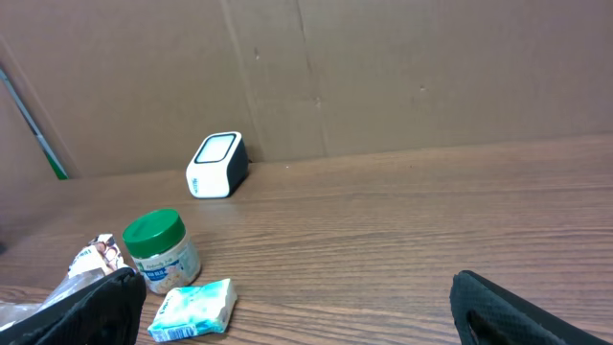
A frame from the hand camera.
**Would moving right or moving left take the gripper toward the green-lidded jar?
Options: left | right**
left

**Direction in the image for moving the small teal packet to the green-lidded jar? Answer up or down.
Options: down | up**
up

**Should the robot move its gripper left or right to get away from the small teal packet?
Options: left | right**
right

